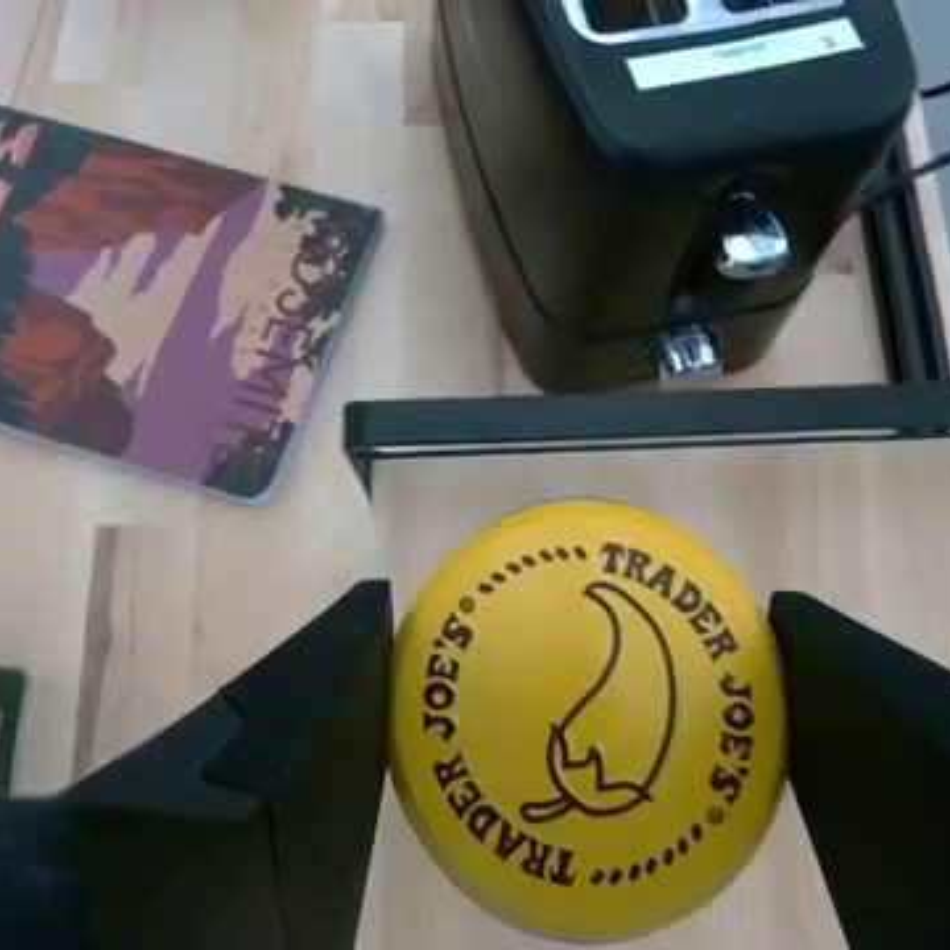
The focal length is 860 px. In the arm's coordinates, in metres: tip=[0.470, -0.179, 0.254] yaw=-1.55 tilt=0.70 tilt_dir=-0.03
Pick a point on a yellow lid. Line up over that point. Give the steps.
Yellow lid: pixel (587, 719)
Spot straight below the gripper: (588, 626)
Gap right in the image ≈ -0.001 m
Gap up in the image ≈ -0.013 m
Image right, in the arm's axes = (cos(yaw), sin(yaw)) = (cos(-1.55), sin(-1.55)) = (0.021, -1.000)
Image up, in the arm's axes = (-sin(yaw), cos(yaw)) = (1.000, 0.021)
Move = gap right × image right + gap up × image up = -0.001 × (0.021, -1.000) + (-0.013) × (1.000, 0.021) = (-0.013, 0.001) m
Goal = tip + move = (0.470, -0.179) + (-0.013, 0.001) = (0.457, -0.178) m
Distance to move = √((-0.013)² + 0.001²) = 0.013 m
Lined up already (within 0.02 m)? 0.013 < 0.02, so yes
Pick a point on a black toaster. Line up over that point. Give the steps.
Black toaster: pixel (674, 159)
Spot straight below the gripper: (588, 626)
Gap right in the image ≈ 0.041 m
Gap up in the image ≈ 0.153 m
Image right, in the arm's axes = (cos(yaw), sin(yaw)) = (cos(-1.55), sin(-1.55)) = (0.021, -1.000)
Image up, in the arm's axes = (-sin(yaw), cos(yaw)) = (1.000, 0.021)
Move = gap right × image right + gap up × image up = 0.041 × (0.021, -1.000) + 0.153 × (1.000, 0.021) = (0.154, -0.038) m
Goal = tip + move = (0.470, -0.179) + (0.154, -0.038) = (0.624, -0.217) m
Distance to move = √(0.154² + (-0.038)²) = 0.159 m
Lined up already (within 0.02 m)? 0.159 ≥ 0.02, so no
